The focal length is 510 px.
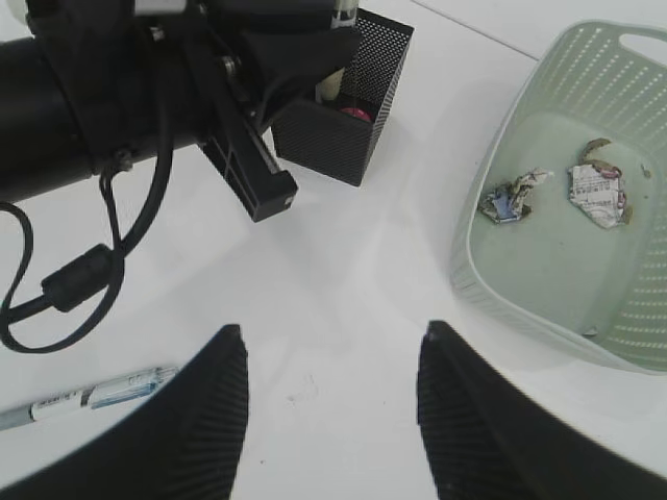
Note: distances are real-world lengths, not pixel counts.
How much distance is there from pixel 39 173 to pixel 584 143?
391 mm

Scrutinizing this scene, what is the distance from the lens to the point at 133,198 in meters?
0.393

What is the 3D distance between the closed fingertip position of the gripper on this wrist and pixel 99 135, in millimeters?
117

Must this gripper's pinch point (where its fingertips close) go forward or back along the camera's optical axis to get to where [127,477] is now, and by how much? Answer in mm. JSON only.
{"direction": "back", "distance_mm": 57}

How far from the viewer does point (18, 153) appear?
0.556 feet

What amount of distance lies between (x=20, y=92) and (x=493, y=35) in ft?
1.280

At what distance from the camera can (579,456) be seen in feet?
0.222

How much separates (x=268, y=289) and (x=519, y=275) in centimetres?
18.9

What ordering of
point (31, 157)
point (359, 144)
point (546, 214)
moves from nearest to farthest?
point (31, 157), point (359, 144), point (546, 214)

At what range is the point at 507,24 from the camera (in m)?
0.452

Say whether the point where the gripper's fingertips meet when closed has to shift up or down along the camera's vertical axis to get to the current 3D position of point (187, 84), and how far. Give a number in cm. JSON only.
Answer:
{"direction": "up", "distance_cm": 7.9}

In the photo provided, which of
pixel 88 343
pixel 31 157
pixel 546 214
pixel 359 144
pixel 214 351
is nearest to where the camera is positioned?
pixel 214 351

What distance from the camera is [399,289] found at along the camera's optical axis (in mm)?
381

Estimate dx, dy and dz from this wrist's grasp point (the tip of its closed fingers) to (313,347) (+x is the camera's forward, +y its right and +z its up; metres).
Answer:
(0.246, -0.015, -0.059)

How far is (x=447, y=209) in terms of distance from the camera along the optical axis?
1.313 feet

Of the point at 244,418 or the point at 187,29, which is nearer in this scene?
the point at 244,418

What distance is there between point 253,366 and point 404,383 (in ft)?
0.353

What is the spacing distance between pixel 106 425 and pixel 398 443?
0.650ft

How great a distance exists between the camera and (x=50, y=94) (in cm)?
17.1

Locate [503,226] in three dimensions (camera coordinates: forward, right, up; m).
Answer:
(0.396, 0.130, 0.003)

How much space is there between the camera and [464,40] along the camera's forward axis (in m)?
0.444

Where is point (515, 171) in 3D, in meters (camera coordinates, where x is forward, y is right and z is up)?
(0.407, 0.143, 0.047)

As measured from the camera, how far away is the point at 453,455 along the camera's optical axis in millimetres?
93

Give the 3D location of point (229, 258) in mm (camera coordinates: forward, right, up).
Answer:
(383, -79, -21)

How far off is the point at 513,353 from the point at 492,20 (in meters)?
0.285

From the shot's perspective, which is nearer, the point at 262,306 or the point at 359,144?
the point at 359,144
